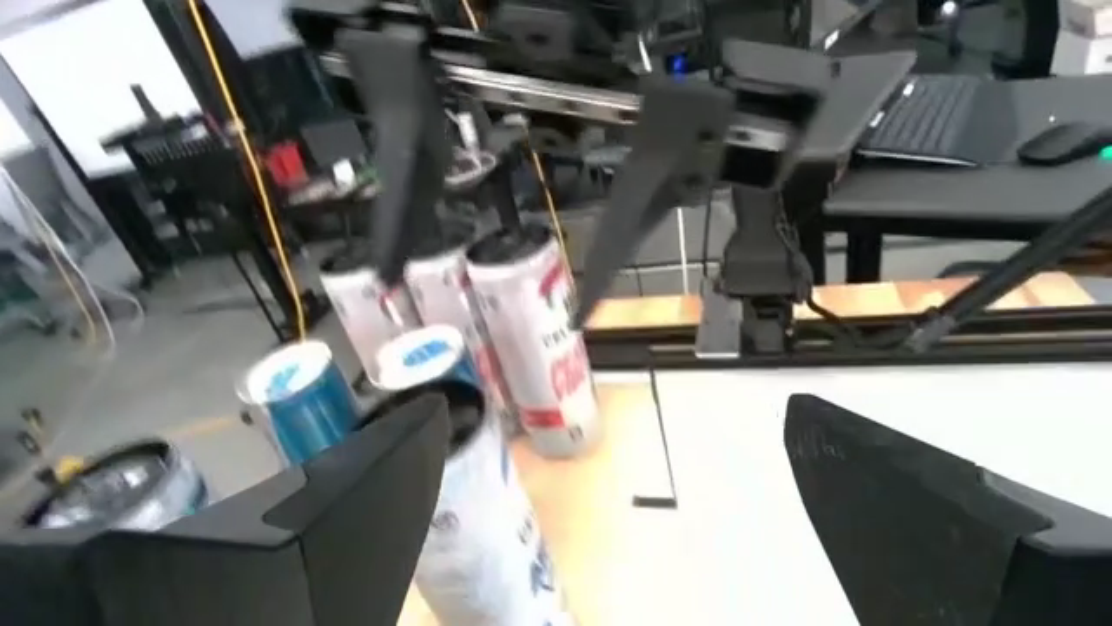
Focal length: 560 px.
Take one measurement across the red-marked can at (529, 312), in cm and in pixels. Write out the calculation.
True span ≈ 15.9 cm
Endpoints: (506, 226), (568, 457)
Apparent span = √((568 - 506)² + (457 - 226)²) = 239 px
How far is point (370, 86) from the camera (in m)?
0.187
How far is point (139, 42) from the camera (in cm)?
274.5
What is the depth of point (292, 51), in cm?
271.6
